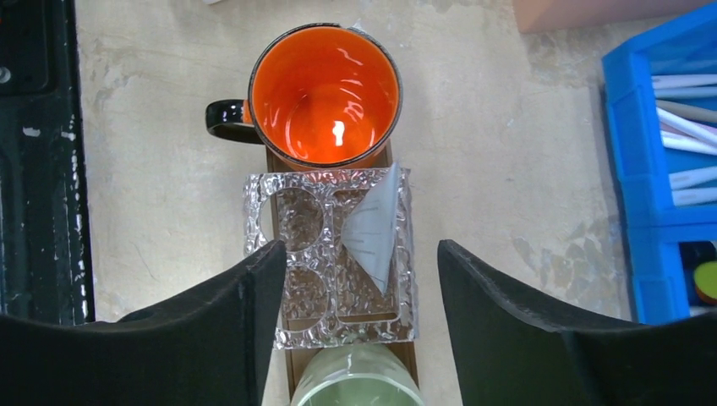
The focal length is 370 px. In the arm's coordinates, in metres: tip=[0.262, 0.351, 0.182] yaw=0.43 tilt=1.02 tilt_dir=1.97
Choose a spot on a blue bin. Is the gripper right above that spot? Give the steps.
Blue bin: pixel (673, 50)
Going straight down, the gripper lands at: (360, 246)
Error right in the image: about 0.257 m
Error up in the image: about 0.159 m
Image right, in the arm's axes = (cos(yaw), sin(yaw)) = (cos(0.43), sin(0.43)) = (0.909, 0.417)
Image up, in the arm's axes = (-sin(yaw), cos(yaw)) = (-0.417, 0.909)
Move = error right * image right + error up * image up = 0.257 * (0.909, 0.417) + 0.159 * (-0.417, 0.909) = (0.167, 0.252) m
New position = tip + move = (0.262, 0.351) + (0.167, 0.252) = (0.429, 0.603) m
Distance to move = sqrt(0.167^2 + 0.252^2) = 0.302 m
Lined up (within 0.02 m)? 0.302 >= 0.02, so no
